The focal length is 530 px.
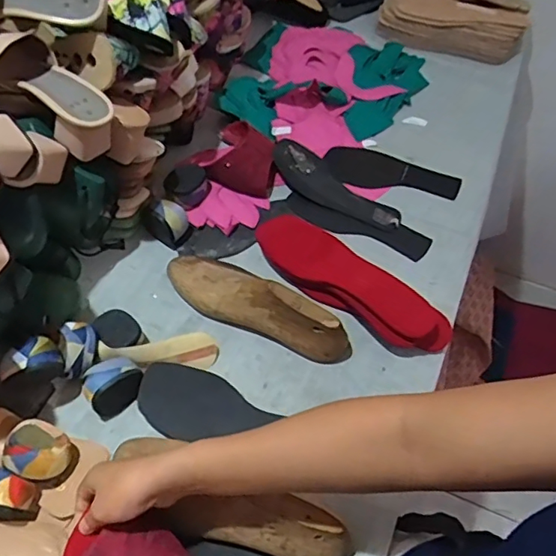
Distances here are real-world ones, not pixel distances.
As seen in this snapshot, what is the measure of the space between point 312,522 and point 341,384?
185 millimetres

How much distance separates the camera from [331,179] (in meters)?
0.791

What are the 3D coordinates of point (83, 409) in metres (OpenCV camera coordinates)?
(-0.214, 0.145, 0.584)

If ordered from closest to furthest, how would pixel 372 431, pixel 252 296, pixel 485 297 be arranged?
pixel 372 431 → pixel 252 296 → pixel 485 297

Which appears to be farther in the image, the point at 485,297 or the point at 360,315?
the point at 485,297

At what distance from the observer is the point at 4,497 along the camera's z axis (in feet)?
1.621

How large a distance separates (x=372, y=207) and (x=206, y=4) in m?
0.379

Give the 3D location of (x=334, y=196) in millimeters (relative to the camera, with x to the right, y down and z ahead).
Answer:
(82, -118, 772)

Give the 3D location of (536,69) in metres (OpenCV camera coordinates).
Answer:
(0.498, -0.403, 1.025)

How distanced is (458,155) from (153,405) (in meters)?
0.594

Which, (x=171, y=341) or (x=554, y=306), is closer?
(x=171, y=341)

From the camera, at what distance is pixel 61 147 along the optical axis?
1.919 ft

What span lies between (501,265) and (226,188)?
113.1 cm

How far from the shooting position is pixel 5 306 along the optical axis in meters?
0.546

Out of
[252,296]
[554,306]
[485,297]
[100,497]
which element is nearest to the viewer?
[100,497]

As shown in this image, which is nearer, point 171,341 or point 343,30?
point 171,341

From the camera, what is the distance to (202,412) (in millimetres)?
591

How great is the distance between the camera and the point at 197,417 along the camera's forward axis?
58.8cm

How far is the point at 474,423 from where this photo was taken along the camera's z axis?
13.17 inches

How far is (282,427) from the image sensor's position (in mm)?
422

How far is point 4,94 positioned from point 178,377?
14.65 inches

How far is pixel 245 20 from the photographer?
88.5cm

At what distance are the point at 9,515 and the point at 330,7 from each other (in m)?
1.035
